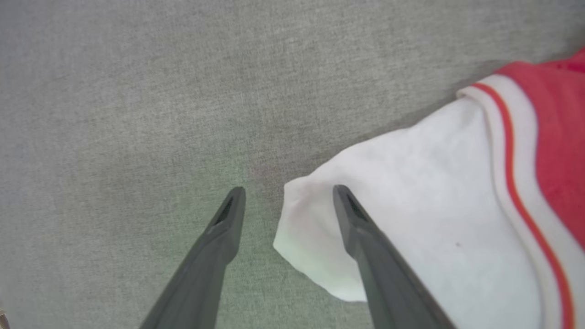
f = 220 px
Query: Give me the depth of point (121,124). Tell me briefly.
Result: That's 134 mm.
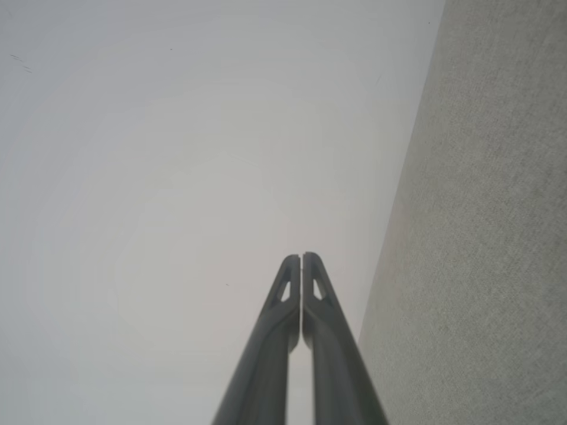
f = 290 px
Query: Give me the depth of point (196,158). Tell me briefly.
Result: That's 582 mm.
